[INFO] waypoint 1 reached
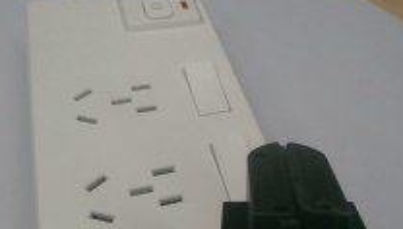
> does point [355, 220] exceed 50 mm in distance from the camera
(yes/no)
Yes.
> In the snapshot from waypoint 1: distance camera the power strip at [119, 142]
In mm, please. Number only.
161
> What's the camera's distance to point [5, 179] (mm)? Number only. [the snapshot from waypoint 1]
177
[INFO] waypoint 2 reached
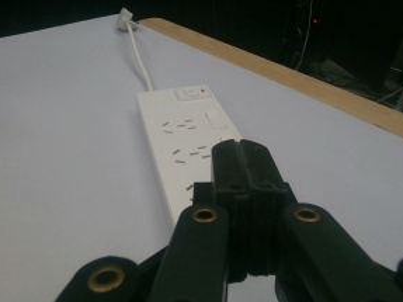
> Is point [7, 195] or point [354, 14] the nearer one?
point [7, 195]
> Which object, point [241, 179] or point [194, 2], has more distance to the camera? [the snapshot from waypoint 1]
point [194, 2]
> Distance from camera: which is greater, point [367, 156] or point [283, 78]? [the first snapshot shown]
point [283, 78]
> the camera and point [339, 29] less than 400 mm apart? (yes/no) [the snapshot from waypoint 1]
Yes.
